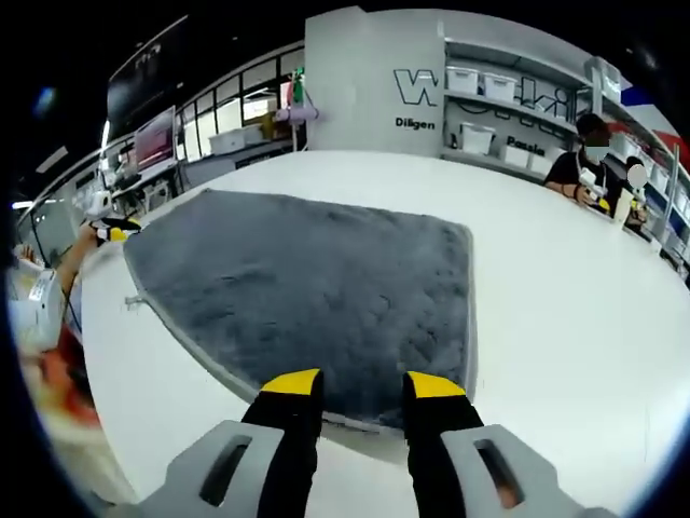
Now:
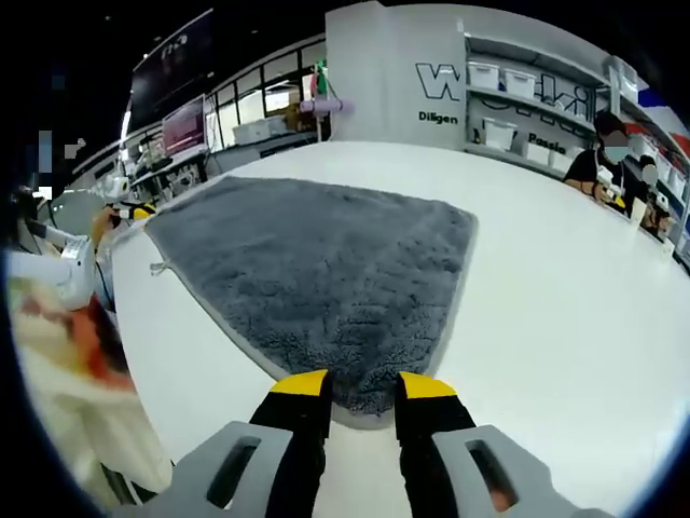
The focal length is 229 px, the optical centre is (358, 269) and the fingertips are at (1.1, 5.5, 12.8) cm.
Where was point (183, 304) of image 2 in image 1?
[163, 344]
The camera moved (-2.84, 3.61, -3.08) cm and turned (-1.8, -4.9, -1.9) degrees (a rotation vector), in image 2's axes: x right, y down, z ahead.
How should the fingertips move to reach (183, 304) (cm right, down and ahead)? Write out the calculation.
In image 1: (163, 344)
Lens distortion: too large to triangulate
Depth by eye ≈ 19.2 cm
Right of the camera ≈ -18.9 cm
Down from the camera ≈ 3.8 cm
Offset = (right, down, depth) − fingertips = (-18.9, 3.8, 19.2) − (1.1, 5.5, 12.8) = (-20.0, -1.7, 6.4) cm
Is that point where the fingertips would close? no
